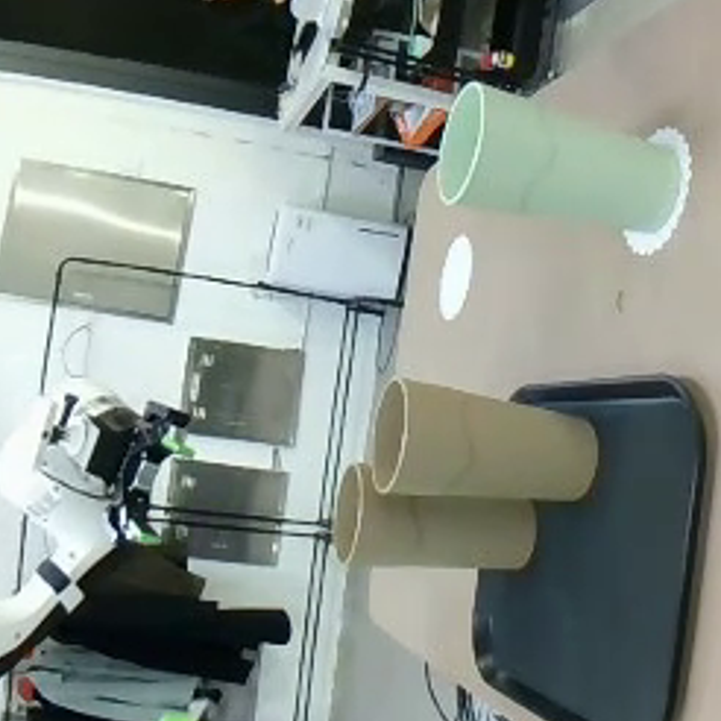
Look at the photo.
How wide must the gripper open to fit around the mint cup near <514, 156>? 6.7 cm.
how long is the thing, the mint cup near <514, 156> 17.5 cm.
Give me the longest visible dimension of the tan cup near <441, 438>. 17.0 cm.
